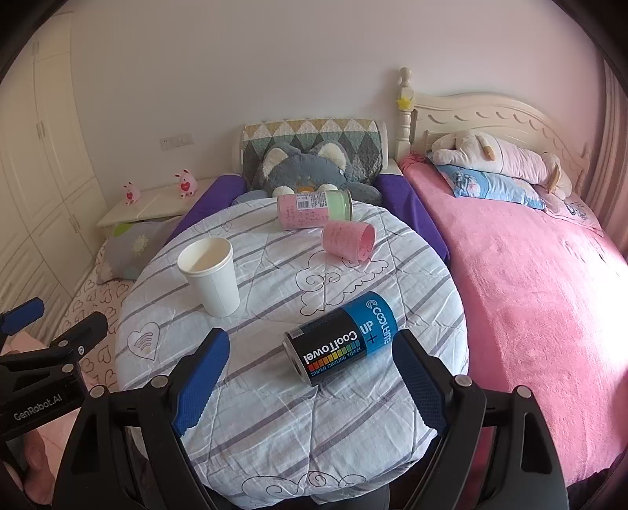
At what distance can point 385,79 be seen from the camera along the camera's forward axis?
90.4 centimetres

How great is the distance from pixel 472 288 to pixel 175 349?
0.666 meters

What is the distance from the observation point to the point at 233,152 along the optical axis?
1.064 m

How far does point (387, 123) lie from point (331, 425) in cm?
132.7

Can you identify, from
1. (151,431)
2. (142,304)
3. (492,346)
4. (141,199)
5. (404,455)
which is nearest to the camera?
(151,431)

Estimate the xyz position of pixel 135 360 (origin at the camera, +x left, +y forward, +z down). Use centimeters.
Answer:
(24.8, 26.0, 13.0)

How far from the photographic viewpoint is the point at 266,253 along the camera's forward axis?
414 millimetres

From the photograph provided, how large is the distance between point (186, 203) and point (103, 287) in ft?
2.259

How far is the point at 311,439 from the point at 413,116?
1362 millimetres

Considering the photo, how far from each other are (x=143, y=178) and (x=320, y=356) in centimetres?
182.8

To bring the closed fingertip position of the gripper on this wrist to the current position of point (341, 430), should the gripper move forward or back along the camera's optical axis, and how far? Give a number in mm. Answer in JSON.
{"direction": "forward", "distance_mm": 73}

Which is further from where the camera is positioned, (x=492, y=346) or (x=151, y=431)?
(x=492, y=346)

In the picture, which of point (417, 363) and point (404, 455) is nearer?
point (417, 363)

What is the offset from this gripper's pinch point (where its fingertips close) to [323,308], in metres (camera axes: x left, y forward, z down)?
(-0.018, 0.193, 0.017)

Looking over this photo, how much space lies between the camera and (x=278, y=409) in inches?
8.84

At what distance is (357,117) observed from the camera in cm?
107.0

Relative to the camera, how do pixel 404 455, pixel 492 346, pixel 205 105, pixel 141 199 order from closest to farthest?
1. pixel 404 455
2. pixel 492 346
3. pixel 205 105
4. pixel 141 199

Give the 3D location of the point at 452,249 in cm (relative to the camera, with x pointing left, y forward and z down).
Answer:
(-44.0, 65.1, -6.1)

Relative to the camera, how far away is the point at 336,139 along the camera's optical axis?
1.004m

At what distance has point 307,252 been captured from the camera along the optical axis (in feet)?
1.336

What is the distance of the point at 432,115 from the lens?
0.958 meters

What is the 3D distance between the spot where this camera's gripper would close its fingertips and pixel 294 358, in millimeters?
109

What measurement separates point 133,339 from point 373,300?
345 mm

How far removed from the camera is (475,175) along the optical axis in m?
0.866

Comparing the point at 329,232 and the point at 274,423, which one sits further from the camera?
the point at 329,232

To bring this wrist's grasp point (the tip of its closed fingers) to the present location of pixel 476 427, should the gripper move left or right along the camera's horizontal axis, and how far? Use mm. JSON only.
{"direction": "right", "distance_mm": 48}

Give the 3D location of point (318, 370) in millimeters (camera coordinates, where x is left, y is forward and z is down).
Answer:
(-9, 214, 95)
